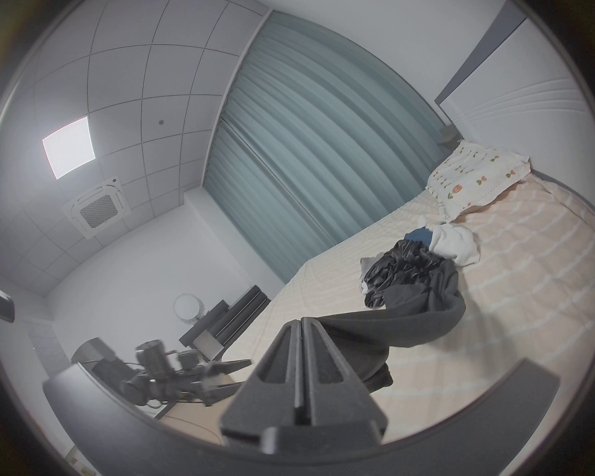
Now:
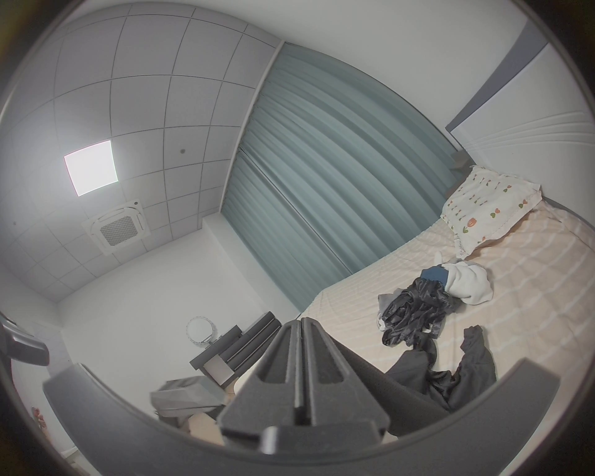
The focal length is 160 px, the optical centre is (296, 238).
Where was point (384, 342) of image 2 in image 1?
[367, 304]
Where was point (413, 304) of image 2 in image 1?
[396, 264]
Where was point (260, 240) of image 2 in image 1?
[244, 213]
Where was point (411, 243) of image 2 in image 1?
[395, 213]
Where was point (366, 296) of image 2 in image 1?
[349, 263]
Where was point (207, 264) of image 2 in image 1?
[191, 240]
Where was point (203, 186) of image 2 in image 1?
[183, 158]
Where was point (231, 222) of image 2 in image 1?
[214, 196]
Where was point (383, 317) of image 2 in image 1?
[365, 279]
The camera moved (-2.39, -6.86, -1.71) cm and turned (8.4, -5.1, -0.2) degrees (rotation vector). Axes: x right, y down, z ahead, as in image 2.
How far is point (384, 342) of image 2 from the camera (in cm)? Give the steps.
In image 1: (367, 304)
Lens distortion: too large to triangulate
Depth by eye ≈ 48.7 cm
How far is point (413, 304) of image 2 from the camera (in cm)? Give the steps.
In image 1: (396, 264)
Lens distortion: too large to triangulate
Depth by eye ≈ 47.1 cm
